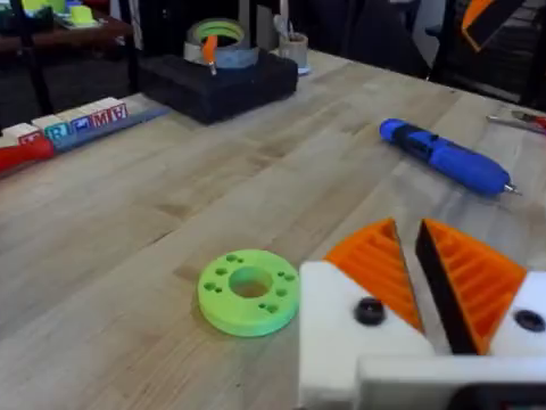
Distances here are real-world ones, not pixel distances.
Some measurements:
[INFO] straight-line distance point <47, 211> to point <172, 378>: 26 cm
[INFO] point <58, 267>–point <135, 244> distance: 7 cm
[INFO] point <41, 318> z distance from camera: 35 cm
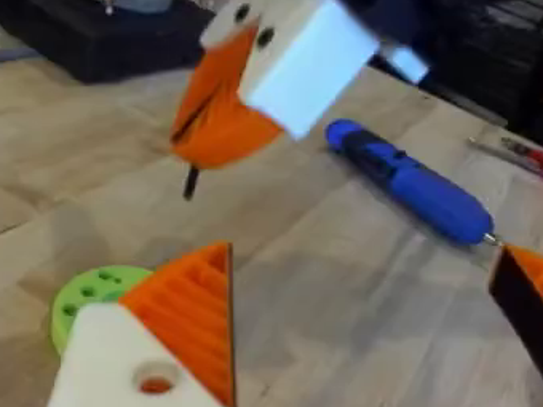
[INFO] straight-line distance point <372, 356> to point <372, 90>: 57 cm
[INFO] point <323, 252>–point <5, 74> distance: 37 cm
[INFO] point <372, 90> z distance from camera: 90 cm
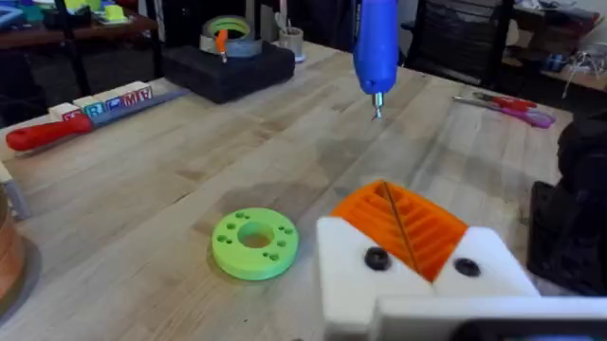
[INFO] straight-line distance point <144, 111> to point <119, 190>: 22 cm
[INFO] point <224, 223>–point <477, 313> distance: 31 cm
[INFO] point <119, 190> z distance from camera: 42 cm
